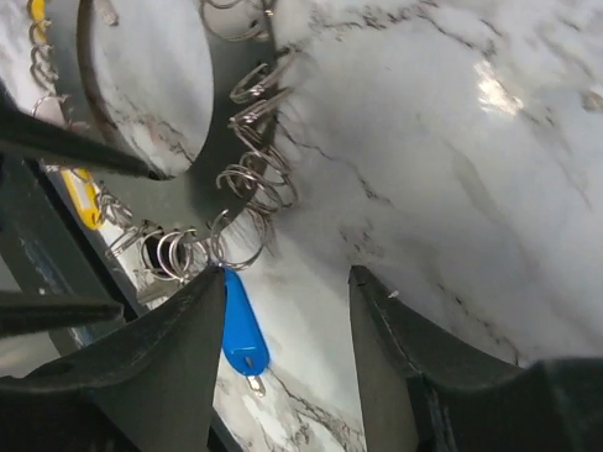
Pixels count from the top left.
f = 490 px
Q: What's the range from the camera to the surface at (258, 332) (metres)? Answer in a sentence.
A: That's 0.197m.
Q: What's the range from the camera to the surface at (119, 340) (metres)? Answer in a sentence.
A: That's 0.090m.
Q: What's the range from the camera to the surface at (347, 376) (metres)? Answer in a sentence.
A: That's 0.171m.
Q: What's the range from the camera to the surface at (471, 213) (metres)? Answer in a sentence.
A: That's 0.122m.
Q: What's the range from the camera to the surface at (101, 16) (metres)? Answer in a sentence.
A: That's 0.199m.
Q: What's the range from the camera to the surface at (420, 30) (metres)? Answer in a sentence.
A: That's 0.115m.
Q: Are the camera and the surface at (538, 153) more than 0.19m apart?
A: no
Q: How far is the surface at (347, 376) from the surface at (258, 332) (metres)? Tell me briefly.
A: 0.043m or so.
